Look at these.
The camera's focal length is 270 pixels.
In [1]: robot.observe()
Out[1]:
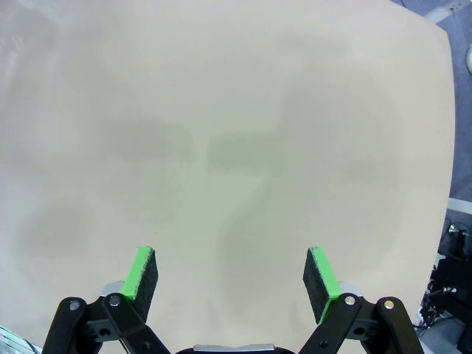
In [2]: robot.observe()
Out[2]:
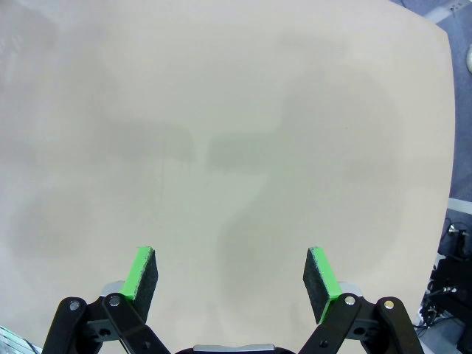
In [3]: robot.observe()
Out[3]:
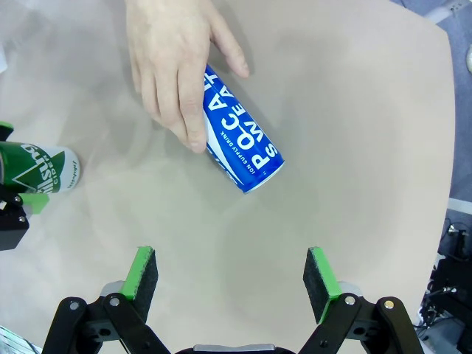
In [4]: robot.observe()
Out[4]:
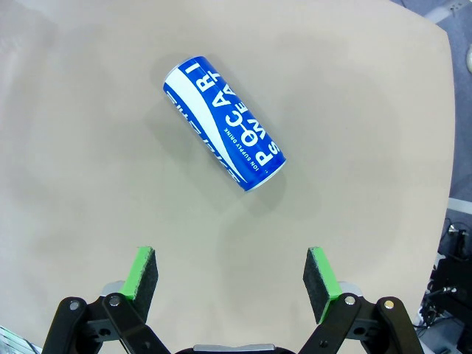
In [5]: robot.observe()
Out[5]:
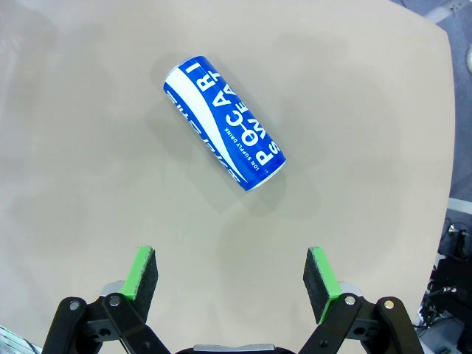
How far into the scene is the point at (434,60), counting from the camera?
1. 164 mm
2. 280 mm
2. 280 mm

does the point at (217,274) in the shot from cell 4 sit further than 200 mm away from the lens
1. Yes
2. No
1. Yes

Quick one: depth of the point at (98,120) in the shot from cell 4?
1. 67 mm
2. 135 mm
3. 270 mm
3. 270 mm

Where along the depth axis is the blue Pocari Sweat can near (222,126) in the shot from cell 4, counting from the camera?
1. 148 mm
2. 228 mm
2. 228 mm

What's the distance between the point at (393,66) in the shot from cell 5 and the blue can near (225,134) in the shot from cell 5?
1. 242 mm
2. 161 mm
1. 242 mm

